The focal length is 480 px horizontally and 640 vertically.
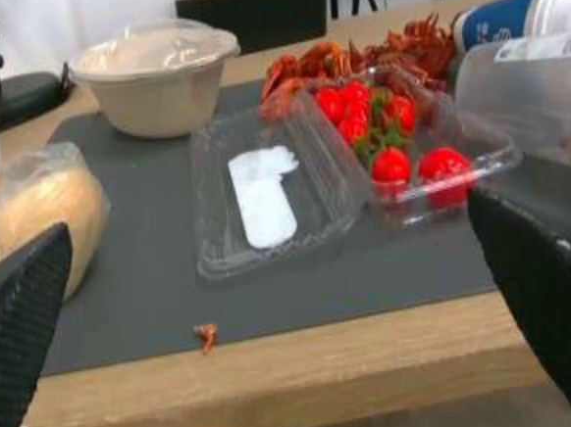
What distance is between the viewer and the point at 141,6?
0.746 meters

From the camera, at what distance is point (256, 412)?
0.234 m

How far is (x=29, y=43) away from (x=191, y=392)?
0.727 meters

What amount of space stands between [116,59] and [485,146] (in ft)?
1.306

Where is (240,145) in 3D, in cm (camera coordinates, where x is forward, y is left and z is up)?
(43.3, 4.2, 4.7)

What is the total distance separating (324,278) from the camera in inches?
11.41

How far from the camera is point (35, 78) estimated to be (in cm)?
67.5

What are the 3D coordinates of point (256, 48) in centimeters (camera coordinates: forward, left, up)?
(73.2, 4.6, 19.2)

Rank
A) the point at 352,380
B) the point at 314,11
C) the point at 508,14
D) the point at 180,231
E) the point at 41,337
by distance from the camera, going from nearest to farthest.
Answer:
the point at 41,337 < the point at 352,380 < the point at 180,231 < the point at 508,14 < the point at 314,11

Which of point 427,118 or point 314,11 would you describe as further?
point 314,11

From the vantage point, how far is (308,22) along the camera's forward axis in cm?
73.8

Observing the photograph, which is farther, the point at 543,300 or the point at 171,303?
the point at 171,303

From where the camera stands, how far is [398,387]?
238 mm

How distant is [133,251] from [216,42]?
224mm

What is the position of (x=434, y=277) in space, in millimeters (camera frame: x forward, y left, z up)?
(281, -82, -27)

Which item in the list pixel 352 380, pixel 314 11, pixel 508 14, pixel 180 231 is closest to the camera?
pixel 352 380

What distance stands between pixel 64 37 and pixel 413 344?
0.745 m

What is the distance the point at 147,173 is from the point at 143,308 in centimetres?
16.7

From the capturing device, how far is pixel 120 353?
0.260 m

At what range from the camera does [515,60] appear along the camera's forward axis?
332 mm

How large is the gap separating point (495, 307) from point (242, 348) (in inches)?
5.14

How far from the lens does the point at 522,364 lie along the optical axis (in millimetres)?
242
